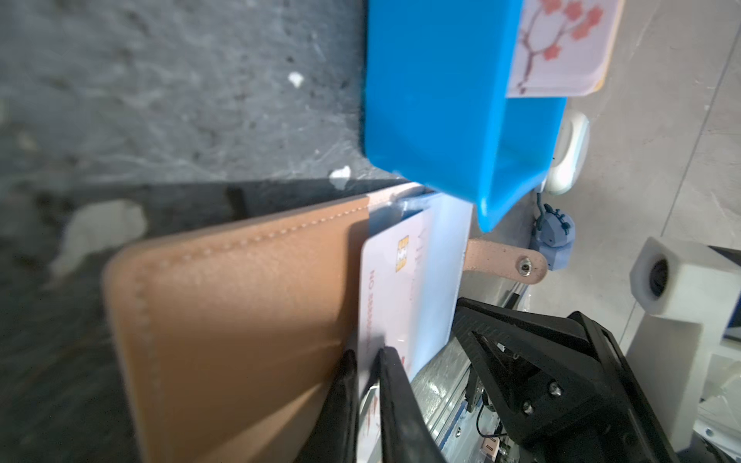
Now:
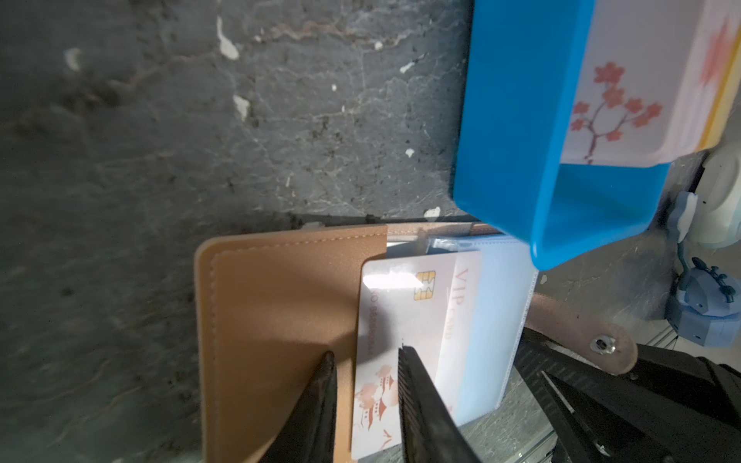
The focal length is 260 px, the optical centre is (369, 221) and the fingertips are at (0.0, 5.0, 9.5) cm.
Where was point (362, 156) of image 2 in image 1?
[204, 73]
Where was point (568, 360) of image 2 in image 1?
[491, 319]
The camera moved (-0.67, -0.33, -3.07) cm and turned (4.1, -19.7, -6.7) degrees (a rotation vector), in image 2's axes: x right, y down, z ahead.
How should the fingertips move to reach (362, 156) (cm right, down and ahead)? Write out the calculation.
Match in image 1: (204, 73)
Lens distortion: small
With the camera's turn undone = (204, 73) rotated by (-4.1, 19.7, 6.7) degrees = (327, 103)
Shift in y = 103 − 156 = -53 px
Pixels from centre = 103 − 221 = -118 px
Depth = (focal length × move down − pixels from centre × move ahead) ÷ shift = (260 × (-0.33) − (-118) × (-3.07)) ÷ (-53) = (-85.8 − 362.26) ÷ (-53) = -448.06 ÷ (-53) = 8.5 cm
Right of the camera = (x − centre x) × depth ÷ focal length = (362 − 369) × 8.5 ÷ 260 = -0.2 cm
Down from the camera = (y − centre y) × depth ÷ focal length = (156 − 221) × 8.5 ÷ 260 = -2.1 cm
Offset = (right, down, depth) − fingertips = (-0.2, -2.1, 8.5) − (0.0, 5.0, 9.5) = (-0.2, -7.1, -1.0) cm
Is that point where the fingertips would close? no
